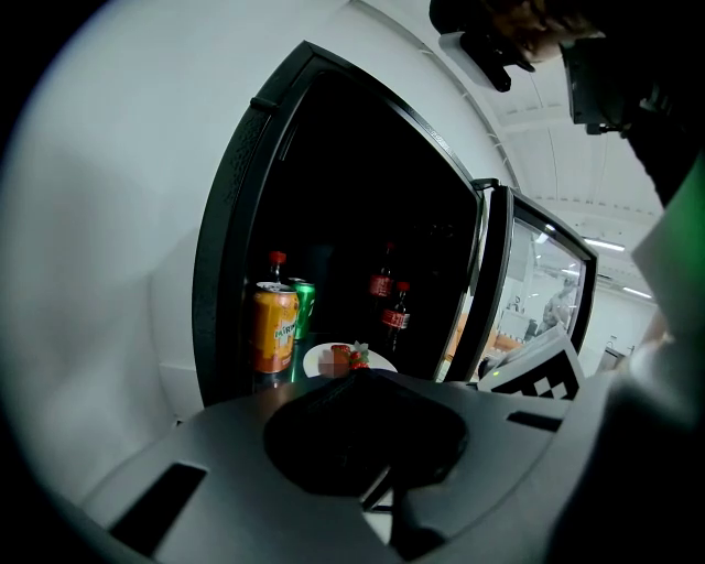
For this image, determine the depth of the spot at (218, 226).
3.5 inches
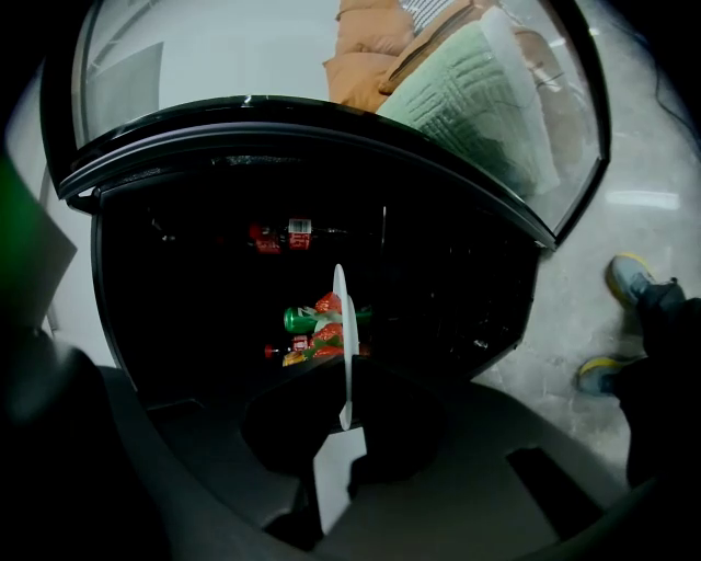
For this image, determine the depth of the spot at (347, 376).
3.8 inches
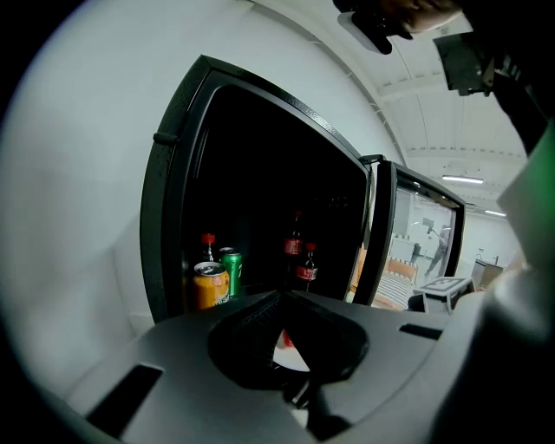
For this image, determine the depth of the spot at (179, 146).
3.2 inches
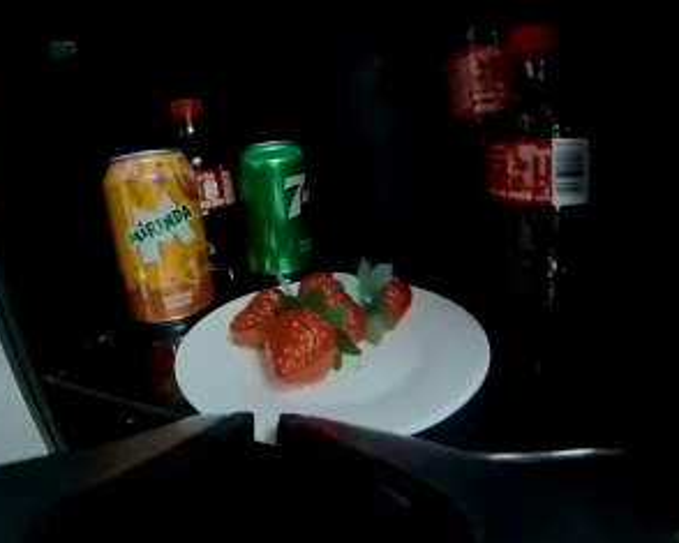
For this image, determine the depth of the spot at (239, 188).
10.8 inches
